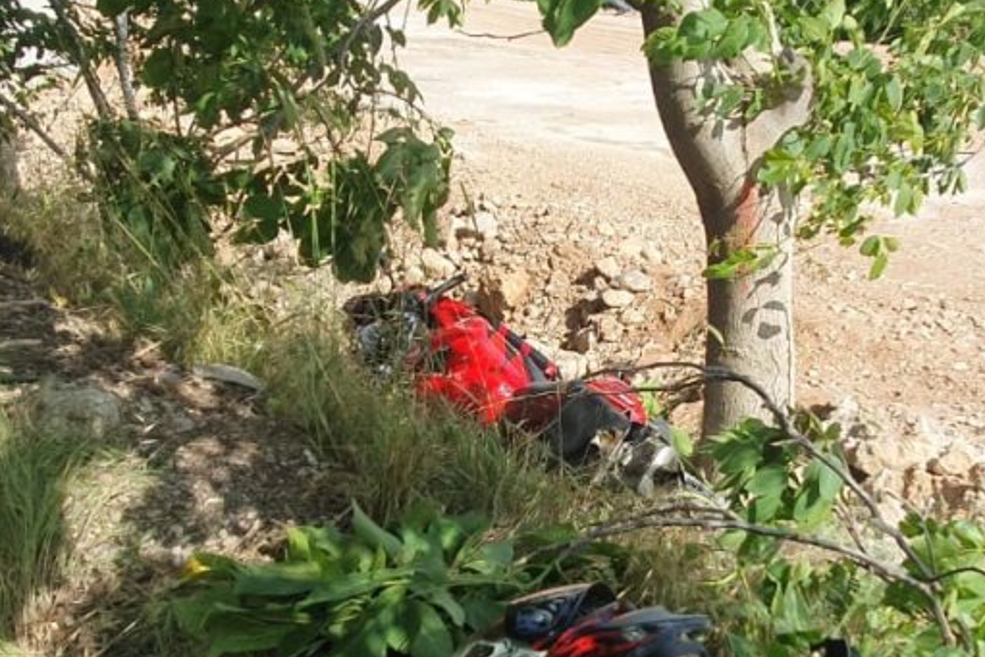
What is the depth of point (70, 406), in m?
2.87
